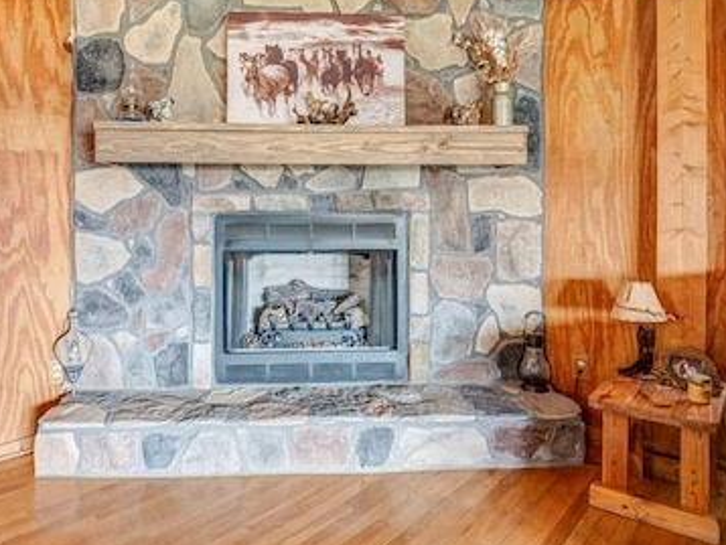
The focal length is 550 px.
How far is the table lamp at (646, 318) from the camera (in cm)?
228.3
